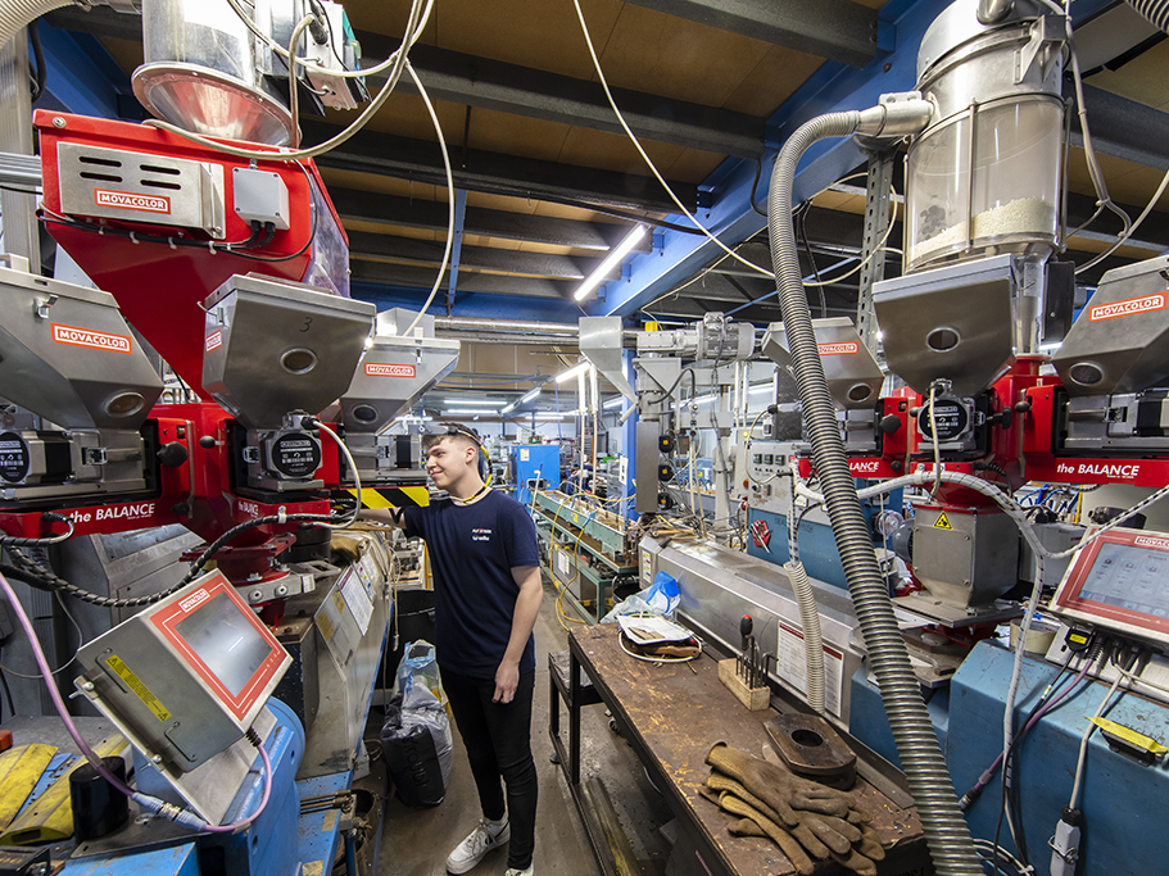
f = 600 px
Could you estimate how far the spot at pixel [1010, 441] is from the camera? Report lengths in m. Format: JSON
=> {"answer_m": 1.36}
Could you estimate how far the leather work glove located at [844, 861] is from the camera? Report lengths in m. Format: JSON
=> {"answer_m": 0.94}
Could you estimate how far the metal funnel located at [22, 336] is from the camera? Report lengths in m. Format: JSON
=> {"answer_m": 0.88}
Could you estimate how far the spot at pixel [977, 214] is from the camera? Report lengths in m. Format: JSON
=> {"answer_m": 1.29}
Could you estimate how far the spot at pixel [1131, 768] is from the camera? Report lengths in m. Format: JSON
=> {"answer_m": 0.85}
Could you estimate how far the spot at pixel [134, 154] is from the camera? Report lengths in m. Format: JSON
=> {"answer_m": 0.99}
